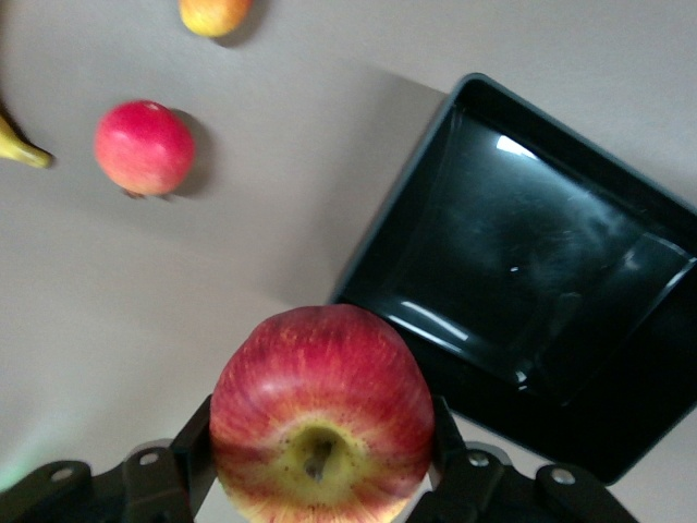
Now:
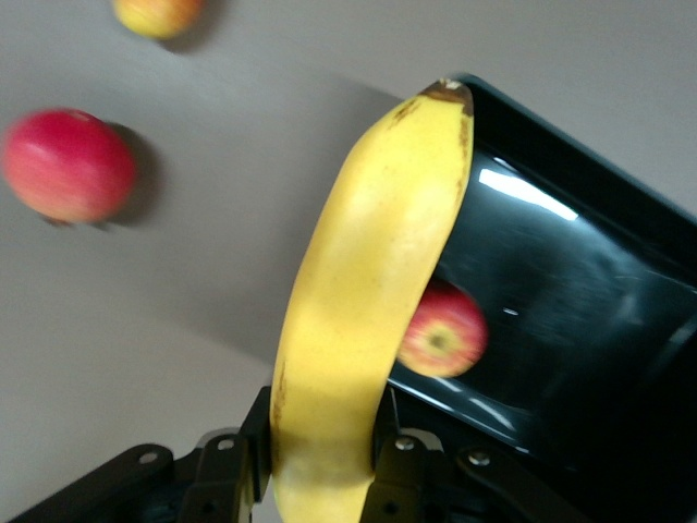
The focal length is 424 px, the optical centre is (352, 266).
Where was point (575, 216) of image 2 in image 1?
[573, 185]
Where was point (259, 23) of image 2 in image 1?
[299, 20]
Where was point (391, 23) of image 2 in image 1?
[413, 18]
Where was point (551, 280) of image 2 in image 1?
[551, 242]
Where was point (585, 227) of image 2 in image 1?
[582, 195]
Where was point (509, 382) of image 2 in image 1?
[512, 330]
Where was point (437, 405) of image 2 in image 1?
[450, 349]
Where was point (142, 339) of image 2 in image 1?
[201, 292]
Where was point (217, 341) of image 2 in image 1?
[263, 294]
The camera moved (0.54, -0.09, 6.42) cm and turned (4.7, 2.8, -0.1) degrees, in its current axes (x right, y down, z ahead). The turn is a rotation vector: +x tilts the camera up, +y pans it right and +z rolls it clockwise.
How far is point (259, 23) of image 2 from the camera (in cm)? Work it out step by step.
In image 1: (299, 20)
Lens distortion: small
Corrected for the turn = (299, 20) rotated by (-4.7, -2.8, 0.1) degrees = (281, 63)
Disparity in y = 63 − 23 = 40 px
Pixels from centre = 63 − 266 = -203 px
Depth = (focal length × move down − pixels from centre × move ahead) ÷ disparity = (424 × (-0.09) − (-203) × 6.42) ÷ 40 = (-38.16 − (-1303.26)) ÷ 40 = 1265.1 ÷ 40 = 31.6 cm
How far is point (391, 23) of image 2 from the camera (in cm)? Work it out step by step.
In image 1: (413, 18)
Lens distortion: small
Corrected for the turn = (413, 18) rotated by (-4.7, -2.8, 0.1) degrees = (390, 64)
Disparity in y = 64 − 23 = 41 px
Pixels from centre = 64 − 266 = -202 px
Depth = (focal length × move down − pixels from centre × move ahead) ÷ disparity = (424 × (-0.09) − (-202) × 6.42) ÷ 41 = (-38.16 − (-1296.84)) ÷ 41 = 1258.68 ÷ 41 = 30.7 cm
